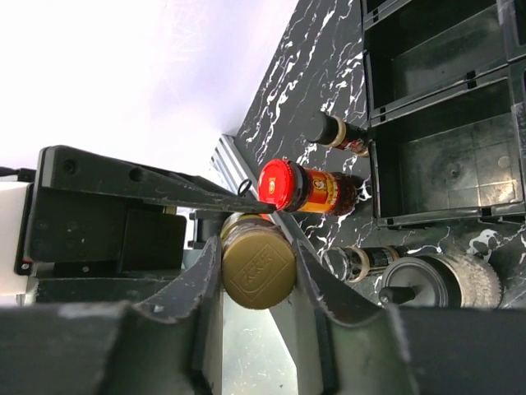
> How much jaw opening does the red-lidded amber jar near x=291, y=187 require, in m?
Just about 0.054 meters.
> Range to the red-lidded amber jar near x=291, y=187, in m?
The depth is 0.388 meters.
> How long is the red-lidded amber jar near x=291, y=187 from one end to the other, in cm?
I'd say 14.2 centimeters.
